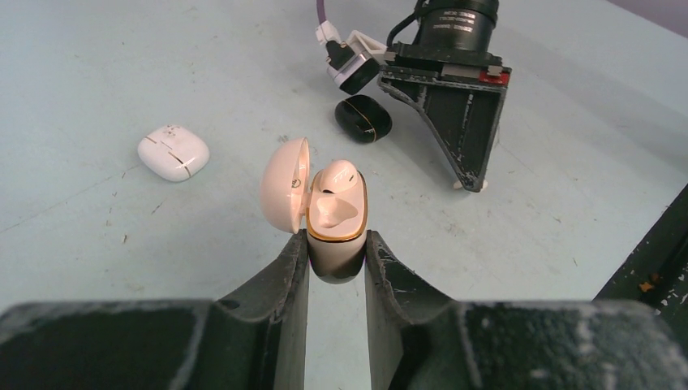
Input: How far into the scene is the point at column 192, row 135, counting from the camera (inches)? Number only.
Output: 11.5
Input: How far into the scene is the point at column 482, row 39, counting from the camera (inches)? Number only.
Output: 10.7
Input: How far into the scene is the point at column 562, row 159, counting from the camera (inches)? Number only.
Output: 13.6
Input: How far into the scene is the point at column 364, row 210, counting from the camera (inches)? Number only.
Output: 5.2
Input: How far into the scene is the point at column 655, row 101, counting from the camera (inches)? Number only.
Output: 16.4
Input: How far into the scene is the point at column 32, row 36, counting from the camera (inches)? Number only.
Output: 15.1
